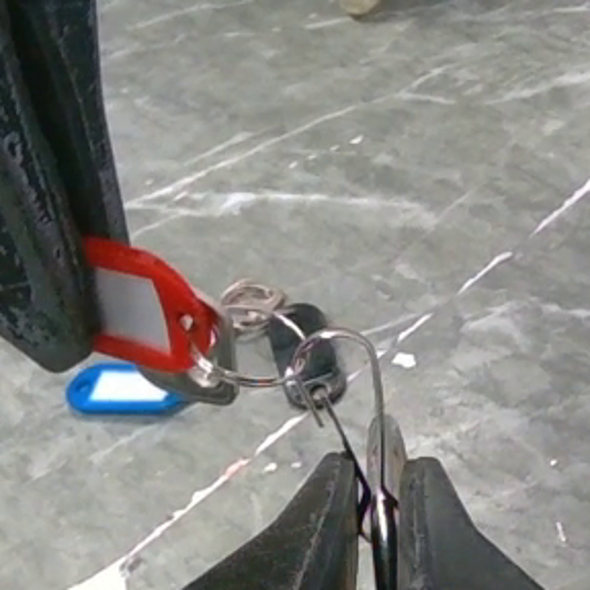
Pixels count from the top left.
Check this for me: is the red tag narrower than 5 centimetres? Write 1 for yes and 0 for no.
1
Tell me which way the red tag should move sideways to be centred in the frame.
right
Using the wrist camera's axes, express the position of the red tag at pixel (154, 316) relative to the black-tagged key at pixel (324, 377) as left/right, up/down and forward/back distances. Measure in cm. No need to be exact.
left 1 centimetre, up 1 centimetre, back 18 centimetres
